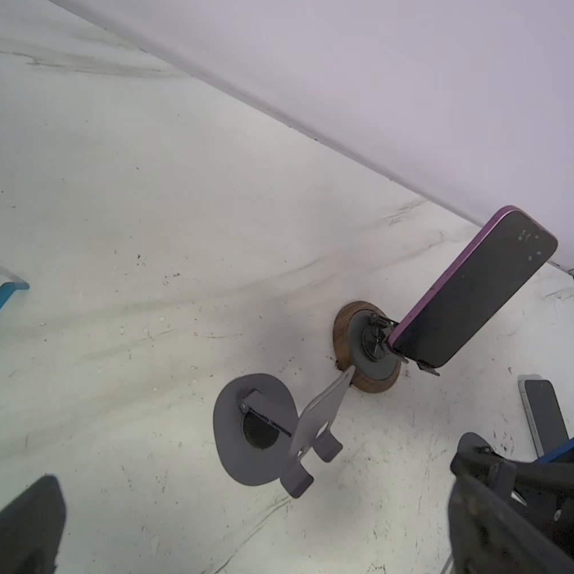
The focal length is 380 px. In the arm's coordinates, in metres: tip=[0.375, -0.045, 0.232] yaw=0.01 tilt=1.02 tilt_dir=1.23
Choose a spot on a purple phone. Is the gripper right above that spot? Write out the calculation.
Purple phone: at (475, 293)
Going straight down, the gripper lands at: (110, 489)
Offset right in the picture: about 0.252 m
Offset up in the picture: about 0.138 m
Picture right, in the arm's axes = (cos(yaw), sin(yaw)) = (cos(0.01), sin(0.01)) = (1.000, 0.010)
Picture up, in the arm's axes = (-sin(yaw), cos(yaw)) = (-0.010, 1.000)
Move = offset right * picture right + offset up * picture up = 0.252 * (1.000, 0.010) + 0.138 * (-0.010, 1.000) = (0.251, 0.141) m
New position = tip + move = (0.375, -0.045) + (0.251, 0.141) = (0.626, 0.096) m
Distance to move = sqrt(0.251^2 + 0.141^2) = 0.288 m
Lined up (within 0.02 m)? 0.288 >= 0.02, so no
